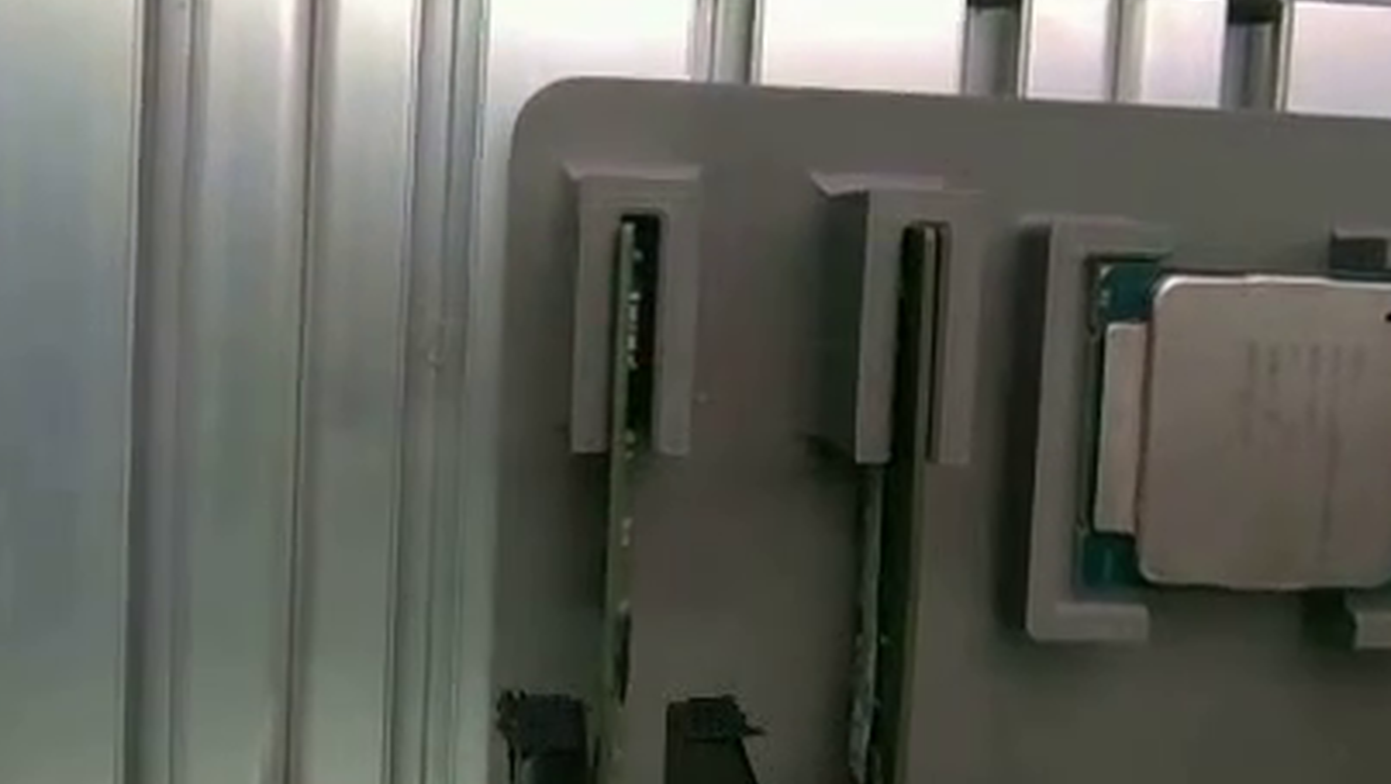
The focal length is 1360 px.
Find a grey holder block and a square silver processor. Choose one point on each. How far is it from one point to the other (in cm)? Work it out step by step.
Grey holder block: pixel (667, 195), depth ≈ 17.4 cm
Square silver processor: pixel (1258, 402), depth ≈ 18.3 cm
Offset across the image ≈ 8.5 cm
Depth offset = 18.3 - 17.4 = 0.9 cm
Distance = √(offset across the image² + depth offset²) = √(8.5² + 0.9²) = 8.5 cm
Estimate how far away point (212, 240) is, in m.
0.20
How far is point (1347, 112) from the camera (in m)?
0.20
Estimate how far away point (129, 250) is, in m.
0.20
